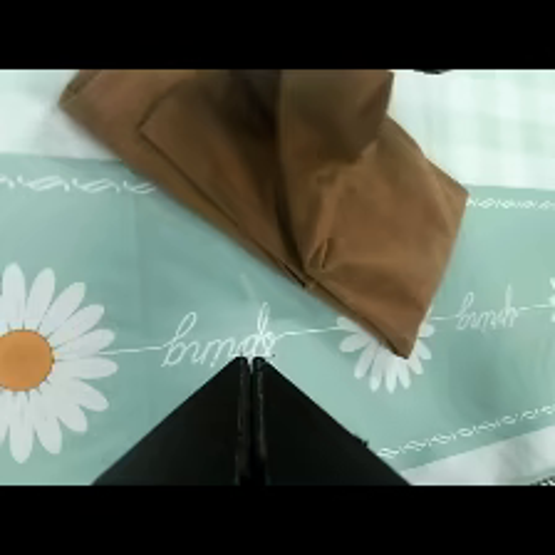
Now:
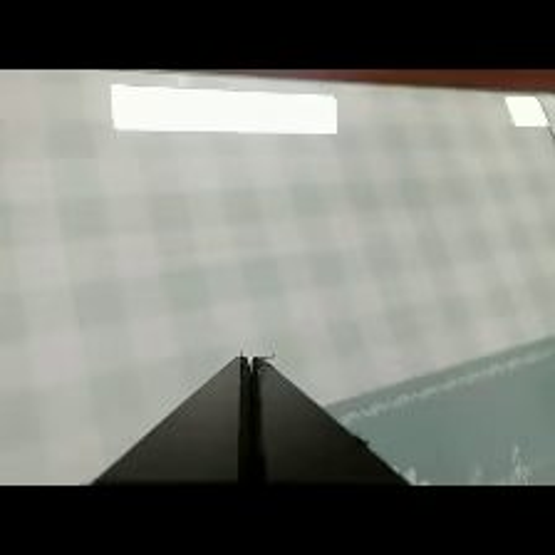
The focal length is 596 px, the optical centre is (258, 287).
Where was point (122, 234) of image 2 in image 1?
out of view
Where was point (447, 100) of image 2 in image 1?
out of view
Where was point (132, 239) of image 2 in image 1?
out of view
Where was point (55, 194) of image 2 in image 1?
out of view
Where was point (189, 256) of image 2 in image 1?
out of view
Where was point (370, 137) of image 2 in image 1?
out of view
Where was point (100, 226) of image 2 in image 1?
out of view
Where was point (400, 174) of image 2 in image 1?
out of view
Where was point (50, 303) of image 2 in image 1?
out of view
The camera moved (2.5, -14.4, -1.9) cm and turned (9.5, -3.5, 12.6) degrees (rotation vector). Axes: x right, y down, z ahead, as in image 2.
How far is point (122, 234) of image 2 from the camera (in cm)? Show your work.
Same point in image 1: out of view, so can't triangulate
Depth: about 50.9 cm
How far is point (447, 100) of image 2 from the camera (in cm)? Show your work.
Same point in image 1: out of view, so can't triangulate
Depth: about 77.8 cm
